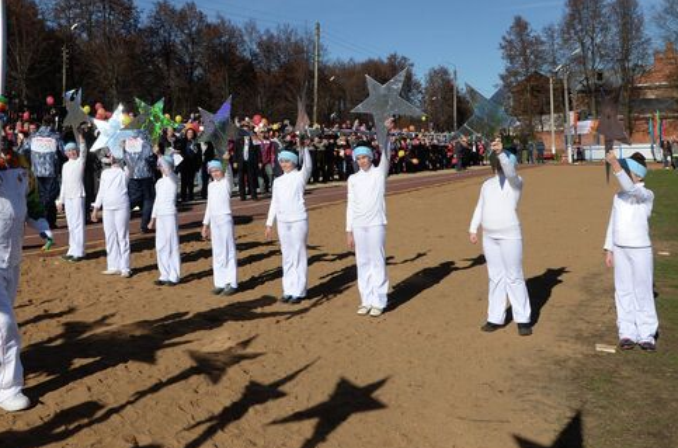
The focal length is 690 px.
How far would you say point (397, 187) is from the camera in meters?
31.0

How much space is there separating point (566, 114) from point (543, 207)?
39.6m

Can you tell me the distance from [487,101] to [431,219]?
36.7 ft

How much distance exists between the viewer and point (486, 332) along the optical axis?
7880 mm

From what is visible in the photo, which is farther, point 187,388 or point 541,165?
point 541,165

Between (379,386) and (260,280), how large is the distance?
524 cm

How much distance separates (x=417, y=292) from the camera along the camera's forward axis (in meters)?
10.2

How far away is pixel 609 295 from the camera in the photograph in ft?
31.2

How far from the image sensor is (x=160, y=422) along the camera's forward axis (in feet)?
18.0

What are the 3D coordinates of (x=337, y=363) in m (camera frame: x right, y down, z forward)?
(-0.01, 1.38, 6.92)

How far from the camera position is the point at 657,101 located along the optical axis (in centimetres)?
7091

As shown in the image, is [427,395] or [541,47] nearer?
[427,395]

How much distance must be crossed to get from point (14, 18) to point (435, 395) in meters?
48.0

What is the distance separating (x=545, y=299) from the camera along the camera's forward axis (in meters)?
9.43

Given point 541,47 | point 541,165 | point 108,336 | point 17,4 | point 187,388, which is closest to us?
point 187,388

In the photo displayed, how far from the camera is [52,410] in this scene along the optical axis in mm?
5693

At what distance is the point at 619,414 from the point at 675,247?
355 inches

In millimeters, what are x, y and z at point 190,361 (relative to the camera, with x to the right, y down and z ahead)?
(-1468, 1363, 6967)

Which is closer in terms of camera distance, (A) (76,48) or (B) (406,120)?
(A) (76,48)

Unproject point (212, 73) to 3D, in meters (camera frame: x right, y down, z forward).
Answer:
(-10.35, -12.36, 57.53)

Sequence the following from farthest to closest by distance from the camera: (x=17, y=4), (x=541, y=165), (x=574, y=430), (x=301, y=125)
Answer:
(x=541, y=165), (x=17, y=4), (x=301, y=125), (x=574, y=430)

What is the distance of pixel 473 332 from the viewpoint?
7939 millimetres

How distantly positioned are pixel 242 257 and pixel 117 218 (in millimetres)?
2756
